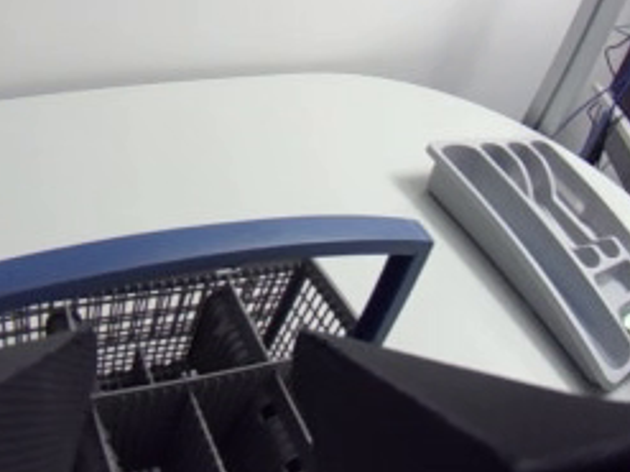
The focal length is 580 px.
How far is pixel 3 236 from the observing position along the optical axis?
17.41 inches

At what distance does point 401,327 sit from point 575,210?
44.0cm

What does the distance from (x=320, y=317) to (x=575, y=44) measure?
0.835 metres

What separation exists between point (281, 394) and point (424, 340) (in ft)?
0.826

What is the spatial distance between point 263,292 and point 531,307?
14.38 inches

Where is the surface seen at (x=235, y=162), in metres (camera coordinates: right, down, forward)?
(-0.087, -0.082, 0.635)

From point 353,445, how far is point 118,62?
2.235ft

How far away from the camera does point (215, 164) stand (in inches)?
24.38

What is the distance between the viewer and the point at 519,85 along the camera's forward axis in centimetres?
139.3

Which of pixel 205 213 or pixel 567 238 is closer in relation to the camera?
pixel 205 213

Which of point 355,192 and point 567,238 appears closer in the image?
point 355,192

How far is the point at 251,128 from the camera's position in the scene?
2.277 ft

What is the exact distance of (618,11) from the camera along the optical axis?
34.65 inches

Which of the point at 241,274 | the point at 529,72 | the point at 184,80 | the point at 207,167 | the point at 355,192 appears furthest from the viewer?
the point at 529,72

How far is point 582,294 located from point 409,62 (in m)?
0.587

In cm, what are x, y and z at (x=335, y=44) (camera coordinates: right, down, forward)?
(4.0, -30.4, 89.4)

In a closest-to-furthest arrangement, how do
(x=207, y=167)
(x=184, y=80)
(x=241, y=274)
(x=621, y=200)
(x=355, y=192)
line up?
(x=241, y=274), (x=207, y=167), (x=355, y=192), (x=184, y=80), (x=621, y=200)

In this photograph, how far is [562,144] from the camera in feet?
5.177

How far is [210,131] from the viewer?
0.662 meters

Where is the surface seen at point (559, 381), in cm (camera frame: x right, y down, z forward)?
(25.6, 14.8, 54.6)

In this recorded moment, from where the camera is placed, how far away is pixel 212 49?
2.455ft

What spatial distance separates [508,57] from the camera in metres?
1.266
